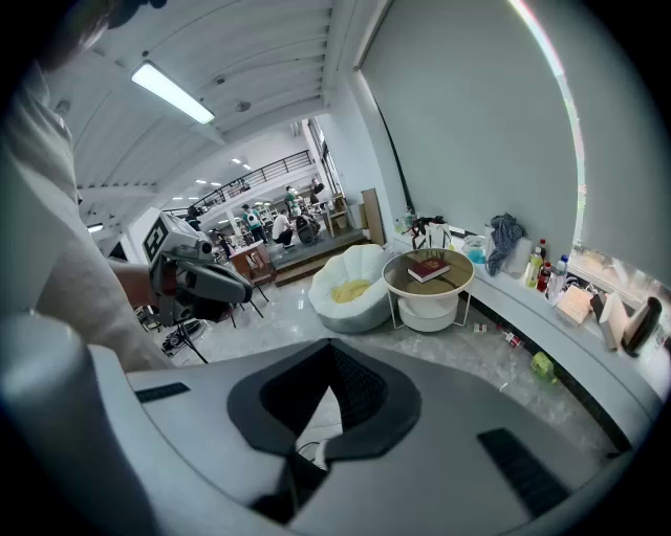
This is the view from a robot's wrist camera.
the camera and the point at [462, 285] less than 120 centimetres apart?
Yes.
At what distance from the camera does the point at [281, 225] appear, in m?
3.568 metres.
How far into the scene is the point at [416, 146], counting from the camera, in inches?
50.6 inches.
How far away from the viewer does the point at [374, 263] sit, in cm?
152.4 centimetres.
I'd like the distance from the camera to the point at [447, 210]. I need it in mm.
1281 millimetres.
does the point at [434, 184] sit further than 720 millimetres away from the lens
Yes.
